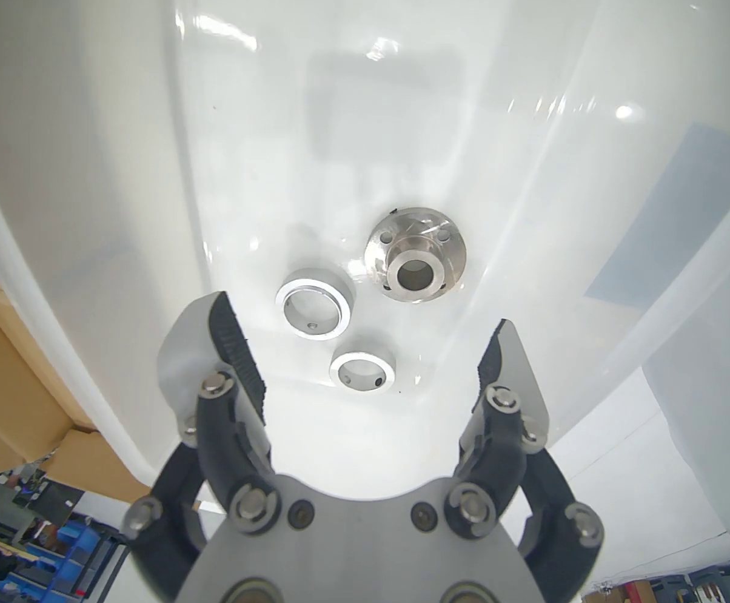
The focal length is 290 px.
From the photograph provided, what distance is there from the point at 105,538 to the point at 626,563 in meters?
6.332

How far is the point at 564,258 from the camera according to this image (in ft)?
0.533

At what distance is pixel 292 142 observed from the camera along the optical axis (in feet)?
0.468

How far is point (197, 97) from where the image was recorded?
0.134 m

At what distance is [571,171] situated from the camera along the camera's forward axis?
0.451ft

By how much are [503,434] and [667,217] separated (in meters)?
0.160

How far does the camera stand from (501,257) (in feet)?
0.548

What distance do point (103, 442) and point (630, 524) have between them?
347.5 centimetres

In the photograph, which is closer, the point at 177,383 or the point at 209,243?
the point at 177,383

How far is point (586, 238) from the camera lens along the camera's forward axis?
0.508 feet

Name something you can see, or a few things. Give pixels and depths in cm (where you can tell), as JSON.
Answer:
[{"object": "smaller ring", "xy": [362, 369]}, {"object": "white tray", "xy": [408, 111], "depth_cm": 13.1}, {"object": "flanged hub", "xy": [416, 262], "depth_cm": 15.4}, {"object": "larger ring", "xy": [313, 303]}]

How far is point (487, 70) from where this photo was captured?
12.0cm

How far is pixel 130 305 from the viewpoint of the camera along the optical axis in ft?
0.605

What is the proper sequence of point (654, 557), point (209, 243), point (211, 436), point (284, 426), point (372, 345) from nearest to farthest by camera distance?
point (211, 436), point (209, 243), point (372, 345), point (284, 426), point (654, 557)

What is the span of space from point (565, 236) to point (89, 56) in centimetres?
25.6

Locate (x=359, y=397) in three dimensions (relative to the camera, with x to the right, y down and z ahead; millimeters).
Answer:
(-4, 84, 254)

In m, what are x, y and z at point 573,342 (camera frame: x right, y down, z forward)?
(0.144, 0.028, 0.195)

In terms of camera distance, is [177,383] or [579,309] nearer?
[177,383]
